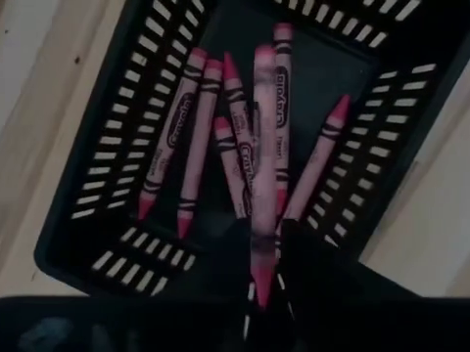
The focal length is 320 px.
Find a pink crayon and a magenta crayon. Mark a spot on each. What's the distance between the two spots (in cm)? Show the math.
Pink crayon: pixel (225, 143), depth ~ 15.9 cm
Magenta crayon: pixel (188, 84), depth ~ 15.5 cm
Difference across the image ~ 3.4 cm
Depth difference = 15.9 - 15.5 = 0.4 cm
Total distance = sqrt(difference across the image**2 + depth difference**2) = sqrt(3.4**2 + 0.4**2) = 3.4 cm
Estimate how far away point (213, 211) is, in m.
0.170
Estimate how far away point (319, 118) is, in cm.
15.9
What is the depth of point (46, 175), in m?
0.178
